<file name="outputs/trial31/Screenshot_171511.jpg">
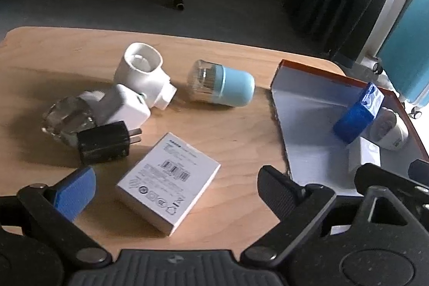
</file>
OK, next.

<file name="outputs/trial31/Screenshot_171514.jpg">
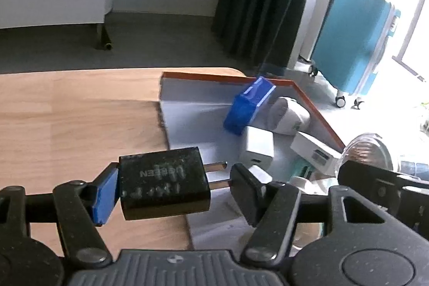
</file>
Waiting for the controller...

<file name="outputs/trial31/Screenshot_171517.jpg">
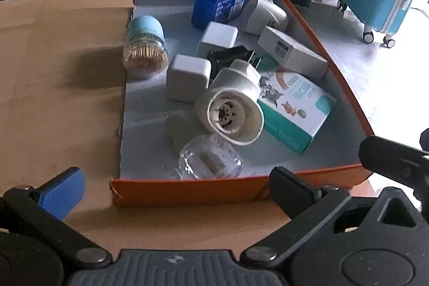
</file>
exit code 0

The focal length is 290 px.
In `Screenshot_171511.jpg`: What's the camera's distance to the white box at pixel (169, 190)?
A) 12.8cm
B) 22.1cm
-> B) 22.1cm
